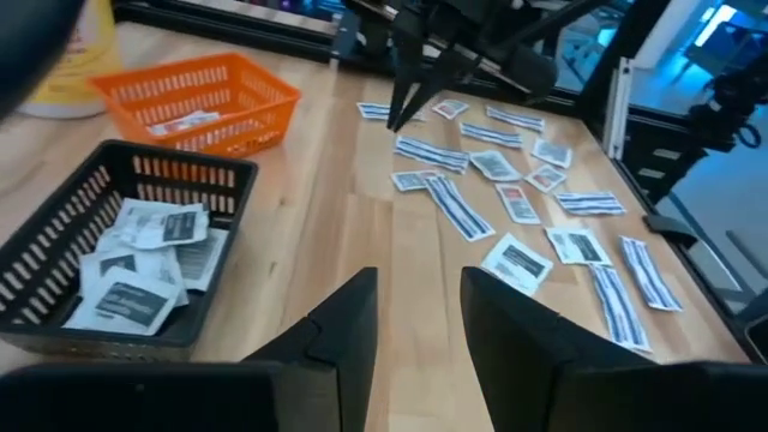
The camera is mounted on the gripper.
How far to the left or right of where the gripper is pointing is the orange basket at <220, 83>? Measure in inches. Best guess: 7.7 in to the left.
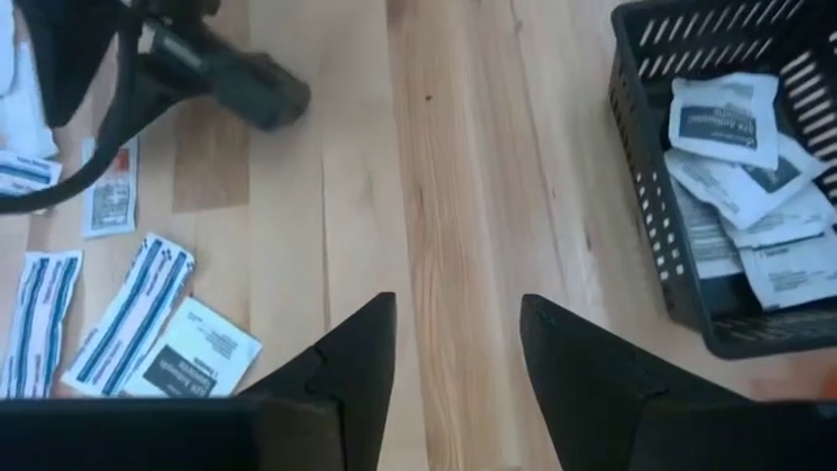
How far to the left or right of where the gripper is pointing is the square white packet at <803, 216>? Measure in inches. Best guess: 6.7 in to the right.
